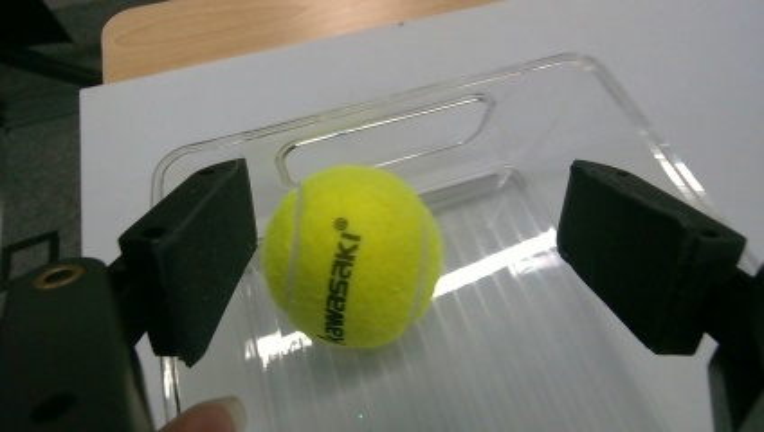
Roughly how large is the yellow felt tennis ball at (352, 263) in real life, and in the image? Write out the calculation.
Physical span ≈ 6.0 cm
Opposite edges: (352, 166), (352, 346)
Apparent span = 346 − 166 = 180 px
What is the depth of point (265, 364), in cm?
15.6
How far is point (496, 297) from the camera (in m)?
0.17
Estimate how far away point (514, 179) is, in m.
0.20
